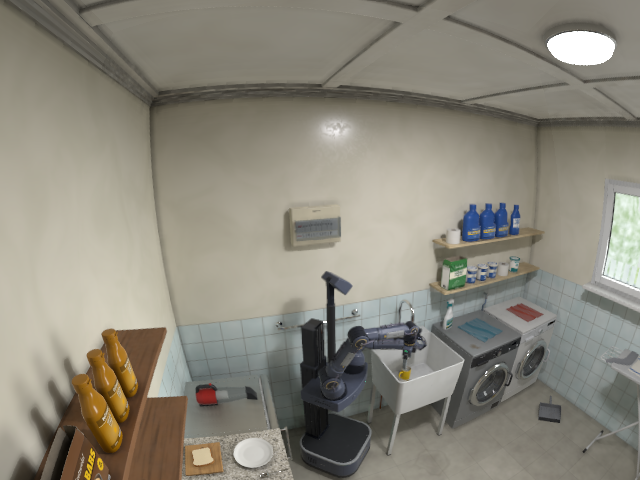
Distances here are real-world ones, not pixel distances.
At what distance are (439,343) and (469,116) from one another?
6.084 ft

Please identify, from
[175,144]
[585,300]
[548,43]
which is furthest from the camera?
[585,300]

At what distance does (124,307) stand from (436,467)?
2.408m

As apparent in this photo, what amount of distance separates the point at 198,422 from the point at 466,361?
75.82 inches

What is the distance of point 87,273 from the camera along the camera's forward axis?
77.6cm

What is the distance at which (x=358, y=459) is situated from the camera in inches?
71.67

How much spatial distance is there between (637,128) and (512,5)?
6.814 feet

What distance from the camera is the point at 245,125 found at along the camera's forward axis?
1745 millimetres

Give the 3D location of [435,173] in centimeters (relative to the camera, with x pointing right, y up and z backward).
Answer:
(87.7, 50.5, -218.0)

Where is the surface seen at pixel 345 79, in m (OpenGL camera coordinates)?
(0.144, 0.909, -1.571)

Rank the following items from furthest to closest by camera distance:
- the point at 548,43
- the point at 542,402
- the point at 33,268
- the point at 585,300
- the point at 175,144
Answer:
the point at 542,402 → the point at 585,300 → the point at 175,144 → the point at 548,43 → the point at 33,268

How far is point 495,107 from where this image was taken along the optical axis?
83.57 inches

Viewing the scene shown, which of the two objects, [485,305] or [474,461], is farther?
[485,305]

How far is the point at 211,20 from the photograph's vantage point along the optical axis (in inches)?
30.58

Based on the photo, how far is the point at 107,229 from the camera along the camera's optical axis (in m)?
0.969

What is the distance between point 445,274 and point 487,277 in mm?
528

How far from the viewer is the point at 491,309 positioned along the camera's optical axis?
2628 mm

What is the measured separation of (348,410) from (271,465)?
58.36 inches

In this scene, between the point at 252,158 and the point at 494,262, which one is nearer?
the point at 252,158

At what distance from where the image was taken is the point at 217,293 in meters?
1.932

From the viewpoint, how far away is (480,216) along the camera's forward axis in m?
2.223

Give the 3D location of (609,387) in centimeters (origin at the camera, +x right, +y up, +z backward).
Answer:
(264.5, -134.8, -166.6)

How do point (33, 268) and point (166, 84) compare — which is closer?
point (33, 268)
